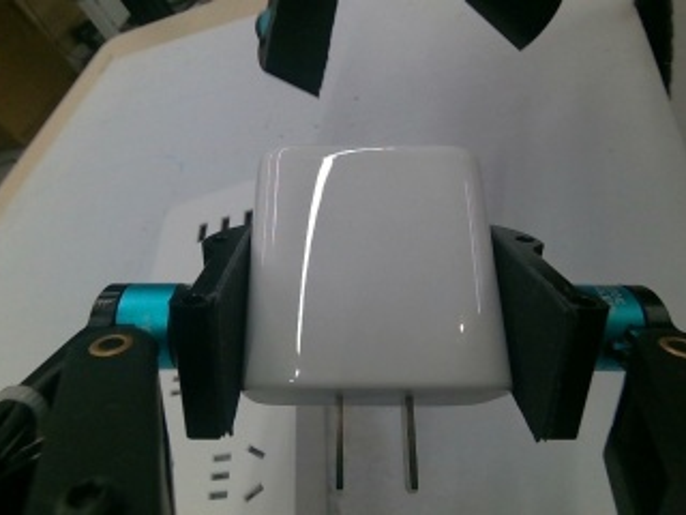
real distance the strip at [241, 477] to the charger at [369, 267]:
4.5 inches.
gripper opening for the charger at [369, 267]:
1.9 inches.
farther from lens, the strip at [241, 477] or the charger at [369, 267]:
The strip.
